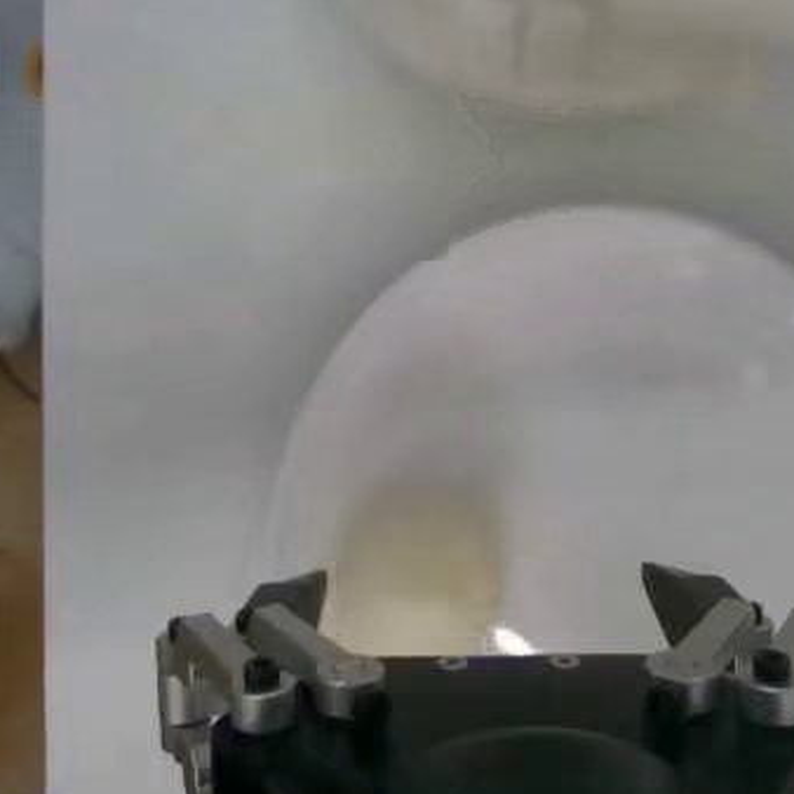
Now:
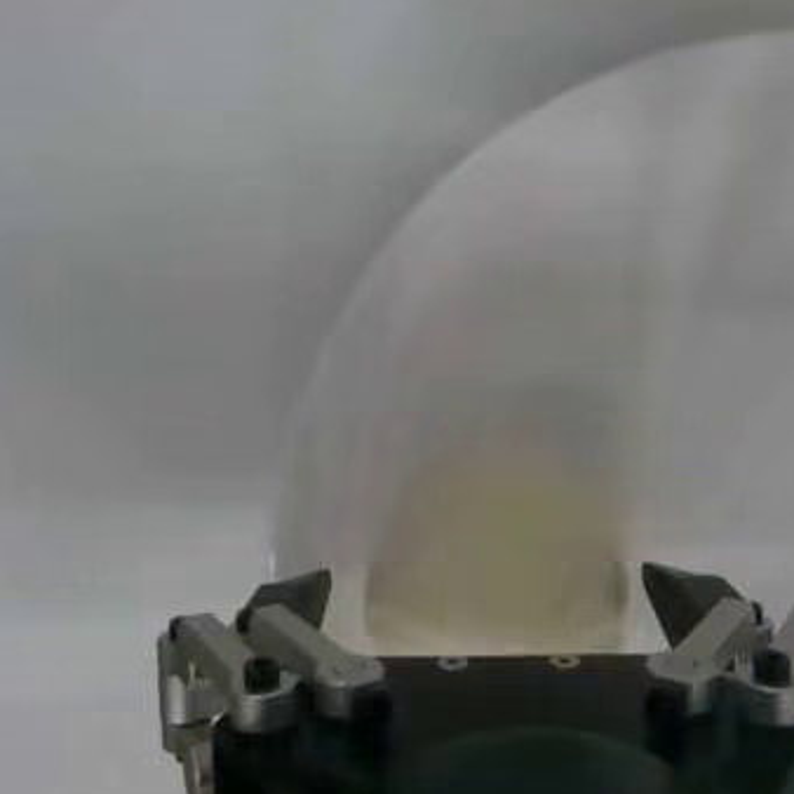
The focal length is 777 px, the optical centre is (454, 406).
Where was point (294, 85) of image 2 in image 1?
[264, 240]
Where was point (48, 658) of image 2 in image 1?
[107, 648]
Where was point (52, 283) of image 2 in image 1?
[101, 382]
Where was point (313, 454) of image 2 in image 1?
[294, 487]
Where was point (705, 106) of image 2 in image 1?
[534, 248]
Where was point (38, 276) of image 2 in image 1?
[90, 377]
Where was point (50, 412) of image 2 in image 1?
[102, 472]
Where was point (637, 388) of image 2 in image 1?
[507, 428]
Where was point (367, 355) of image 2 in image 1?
[326, 419]
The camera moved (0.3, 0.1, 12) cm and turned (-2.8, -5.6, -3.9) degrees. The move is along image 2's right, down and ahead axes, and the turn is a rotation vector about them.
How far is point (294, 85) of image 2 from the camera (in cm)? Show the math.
In image 1: (264, 240)
Lens distortion: small
With the camera's turn undone = (264, 240) rotated by (2.8, 5.6, 3.9) degrees = (354, 193)
Parallax in y = 193 - 85 = 108 px
Pixels from centre = 193 - 406 = -213 px
Depth = (focal length * move down - pixels from centre * move ahead) / parallax = (777 * 0.1 - (-213) * 12) / 108 = (77.7 - (-2556)) / 108 = 2633.7 / 108 = 24.4 cm
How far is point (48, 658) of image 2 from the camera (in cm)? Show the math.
In image 1: (107, 648)
Lens distortion: small
With the camera's turn undone = (107, 648) rotated by (2.8, 5.6, 3.9) degrees = (185, 578)
Parallax in x = 185 - 48 = 137 px
Pixels from centre = 185 - 454 = -269 px
Depth = (focal length * move right - pixels from centre * move ahead) / parallax = (777 * 0.3 - (-269) * 12) / 137 = (233.1 - (-3228)) / 137 = 3461.1 / 137 = 25.3 cm
